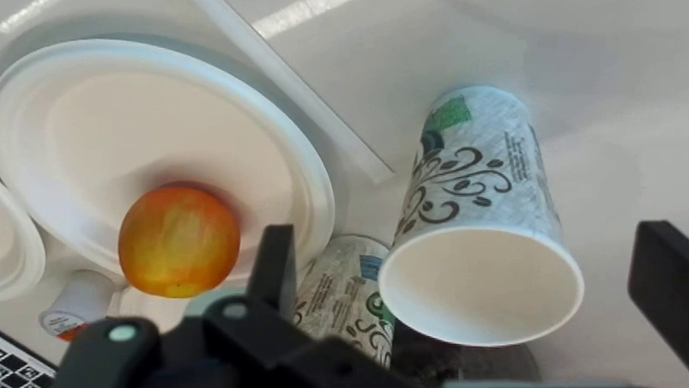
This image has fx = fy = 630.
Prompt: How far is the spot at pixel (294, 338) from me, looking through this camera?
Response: Around 10.7 centimeters

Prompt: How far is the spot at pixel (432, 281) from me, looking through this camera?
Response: Around 26.8 centimeters

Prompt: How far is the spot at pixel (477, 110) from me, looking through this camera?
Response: Around 32.0 centimeters

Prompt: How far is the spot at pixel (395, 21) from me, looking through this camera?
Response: Around 31.9 centimeters

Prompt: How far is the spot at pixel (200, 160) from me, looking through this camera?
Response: Around 40.9 centimeters

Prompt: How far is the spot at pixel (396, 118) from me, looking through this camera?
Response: Around 36.4 centimeters

